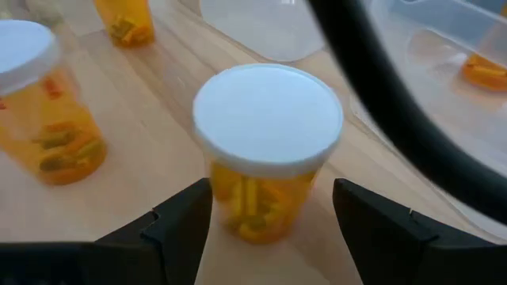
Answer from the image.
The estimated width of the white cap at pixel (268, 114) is 43mm.
